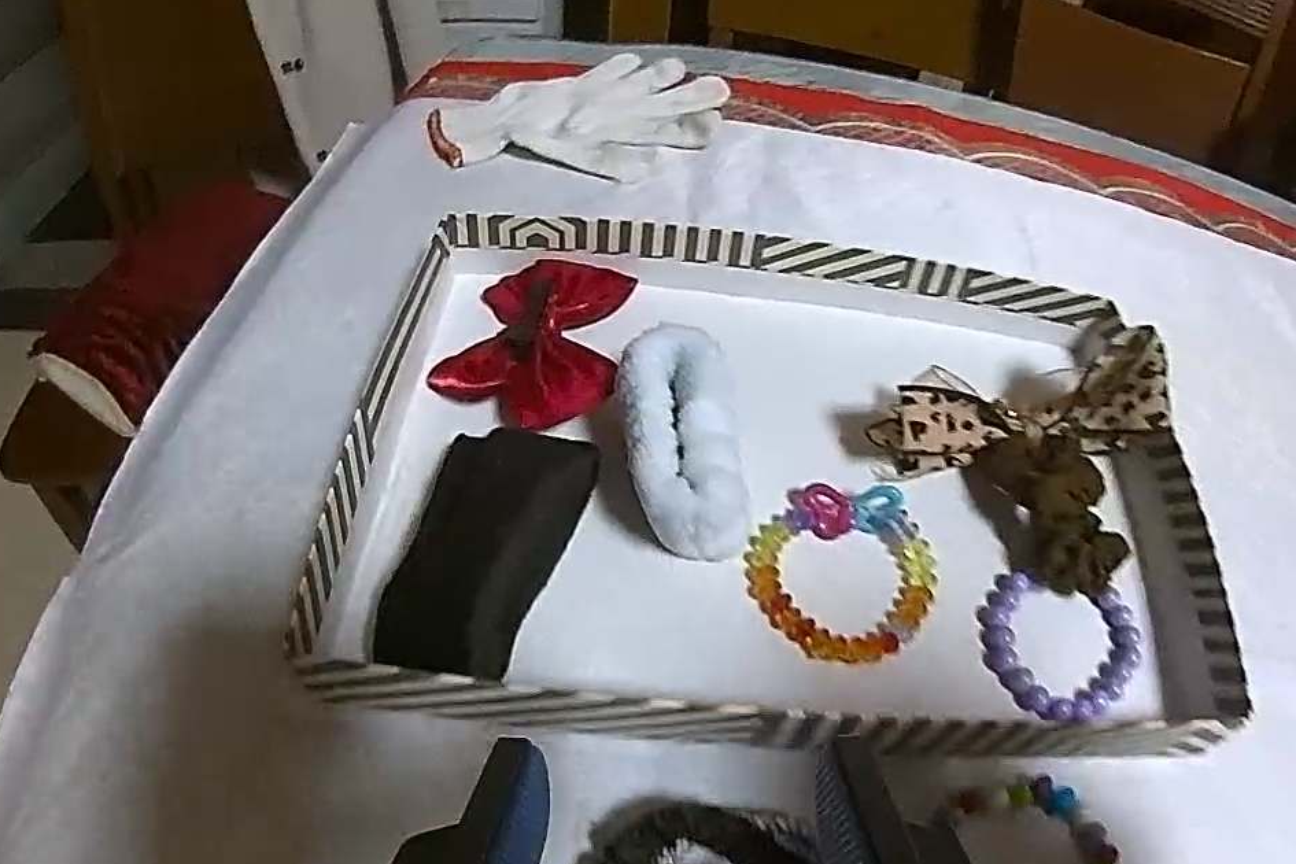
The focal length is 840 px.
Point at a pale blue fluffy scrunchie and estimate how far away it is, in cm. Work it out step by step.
Location: (672, 380)
Edges: (663, 325), (701, 559)
Size in the image = √((701 − 663)² + (559 − 325)²) = 237 px
Real size ≈ 8.7 cm
Depth = focal length × real size / size in the image = 840 × 8.7 / 237 = 30.8 cm
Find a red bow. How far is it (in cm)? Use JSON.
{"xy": [543, 375], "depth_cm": 32.4}
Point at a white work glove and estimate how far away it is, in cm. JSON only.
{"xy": [604, 121], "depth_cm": 47.2}
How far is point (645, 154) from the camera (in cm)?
46.6
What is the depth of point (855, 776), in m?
0.11
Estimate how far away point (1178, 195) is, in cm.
53.9
